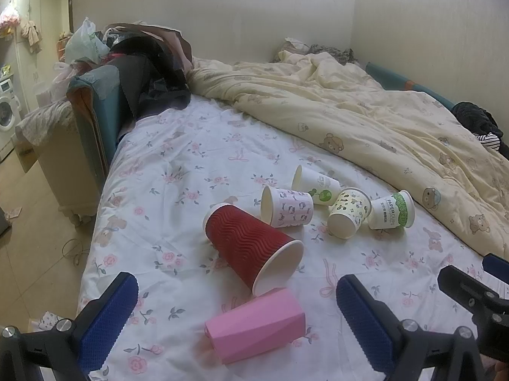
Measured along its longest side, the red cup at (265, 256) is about 0.13 m.
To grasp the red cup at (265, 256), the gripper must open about 0.07 m.
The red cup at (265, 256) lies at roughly 0.24 m from the camera.
